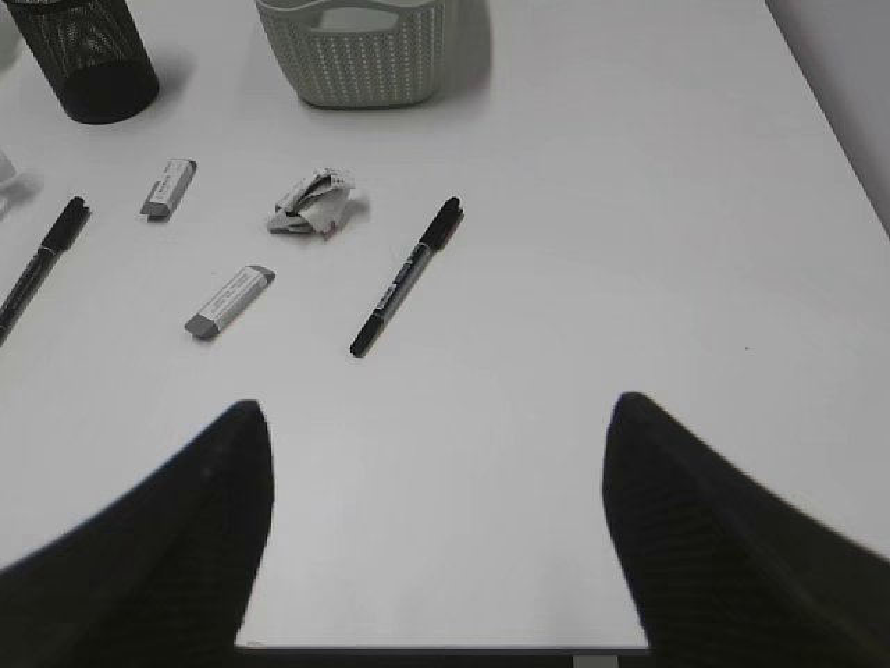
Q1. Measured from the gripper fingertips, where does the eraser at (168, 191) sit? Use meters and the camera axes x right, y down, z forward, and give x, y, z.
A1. [-0.195, -0.108, 0.362]

